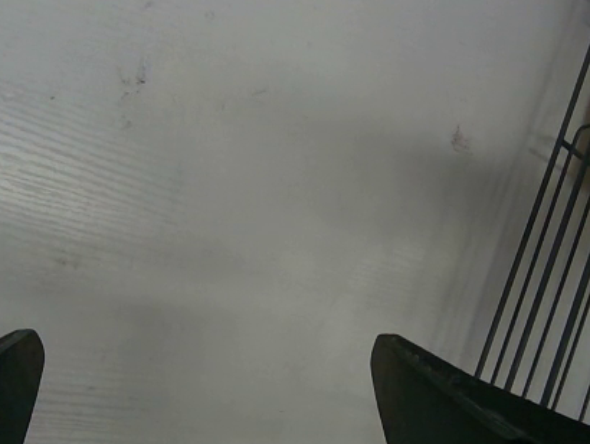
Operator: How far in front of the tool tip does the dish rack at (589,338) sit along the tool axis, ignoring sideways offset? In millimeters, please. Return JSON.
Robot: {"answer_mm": 133}
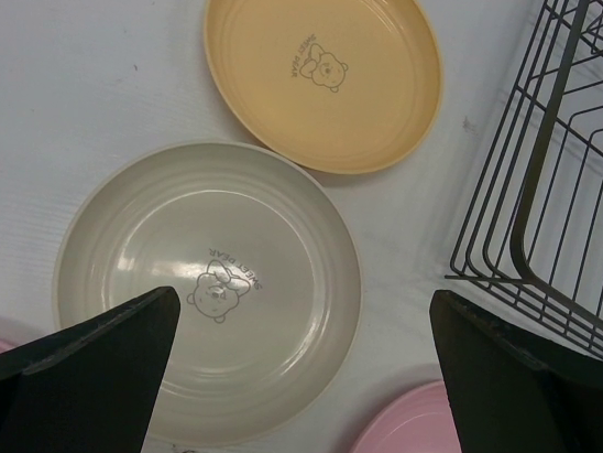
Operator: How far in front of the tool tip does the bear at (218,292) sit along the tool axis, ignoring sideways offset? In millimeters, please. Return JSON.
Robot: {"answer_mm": 83}
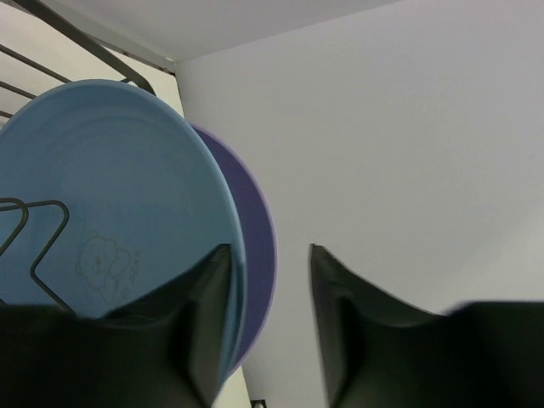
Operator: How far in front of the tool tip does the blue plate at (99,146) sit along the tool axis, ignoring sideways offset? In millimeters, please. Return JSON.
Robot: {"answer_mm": 68}
